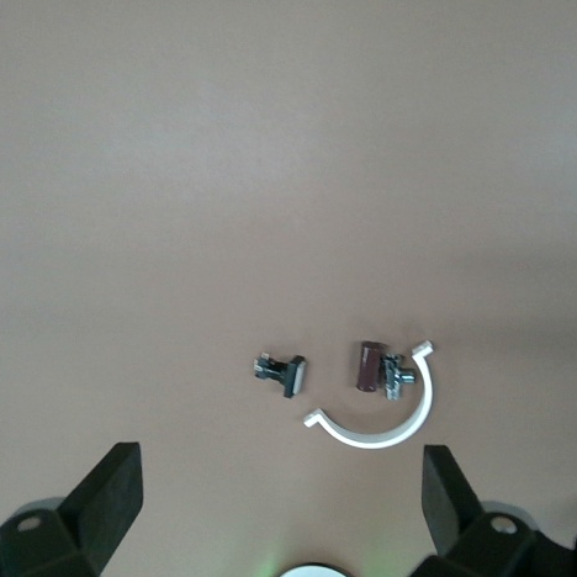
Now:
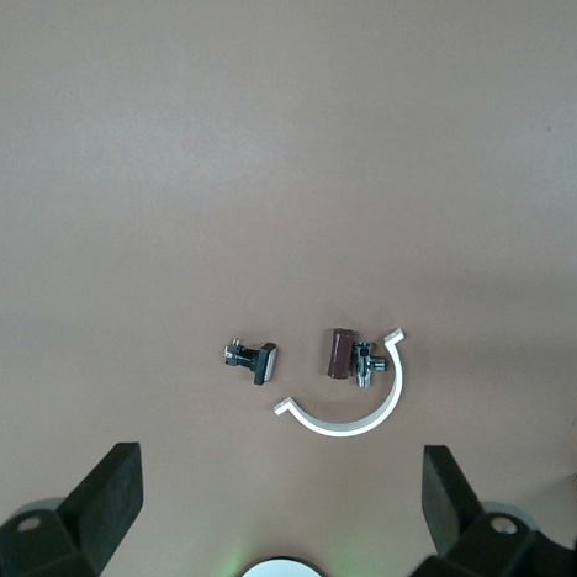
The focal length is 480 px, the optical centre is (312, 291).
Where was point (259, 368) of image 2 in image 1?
[288, 380]
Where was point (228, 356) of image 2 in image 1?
[258, 370]
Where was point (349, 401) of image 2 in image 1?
[378, 413]
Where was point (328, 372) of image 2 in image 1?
[357, 385]
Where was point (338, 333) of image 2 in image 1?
[366, 346]
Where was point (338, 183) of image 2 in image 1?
[363, 196]
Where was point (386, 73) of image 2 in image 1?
[410, 83]
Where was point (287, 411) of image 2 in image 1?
[317, 423]
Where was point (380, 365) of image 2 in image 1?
[409, 377]
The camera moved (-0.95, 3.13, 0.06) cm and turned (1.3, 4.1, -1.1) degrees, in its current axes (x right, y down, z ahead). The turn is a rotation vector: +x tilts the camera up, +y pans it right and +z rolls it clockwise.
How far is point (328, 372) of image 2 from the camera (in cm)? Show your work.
Same point in image 1: (357, 385)
Lens distortion: small
Corrected for the turn = (357, 385) rotated by (-1.3, -4.1, 1.1) degrees = (321, 396)
Disparity in y = 396 - 372 = 24 px
Pixels from centre = 396 - 291 = 105 px
Depth = (focal length · move down - pixels from centre · move ahead) / disparity = (480 · 3.13 - 105 · 0.06) / 24 = (1502.4 - 6.3) / 24 = 1496.1 / 24 = 62.3 cm
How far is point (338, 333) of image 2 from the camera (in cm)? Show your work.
Same point in image 1: (366, 346)
Lens distortion: small
Corrected for the turn = (366, 346) rotated by (-1.3, -4.1, 1.1) degrees = (330, 357)
Disparity in y = 357 - 333 = 24 px
Pixels from centre = 357 - 291 = 66 px
Depth = (focal length · move down - pixels from centre · move ahead) / disparity = (480 · 3.13 - 66 · 0.06) / 24 = (1502.4 - 3.96) / 24 = 1498.44 / 24 = 62.4 cm
